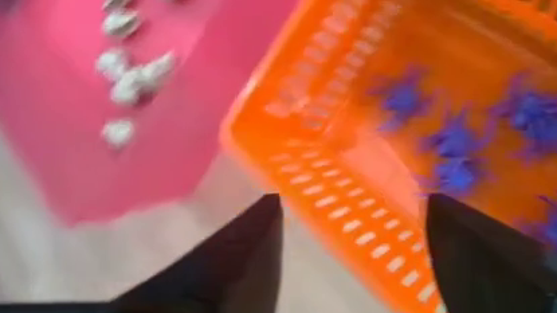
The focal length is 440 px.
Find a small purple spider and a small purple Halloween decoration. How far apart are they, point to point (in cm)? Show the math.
Small purple spider: pixel (406, 101), depth ~ 19.7 cm
Small purple Halloween decoration: pixel (540, 114), depth ~ 17.1 cm
Gap across the image ~ 4.9 cm
Depth gap = 19.7 - 17.1 = 2.6 cm
Total distance = sqrt(gap across the image**2 + depth gap**2) = sqrt(4.9**2 + 2.6**2) = 5.5 cm
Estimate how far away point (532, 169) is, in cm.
17.3
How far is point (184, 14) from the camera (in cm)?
26.2
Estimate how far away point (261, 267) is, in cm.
7.8
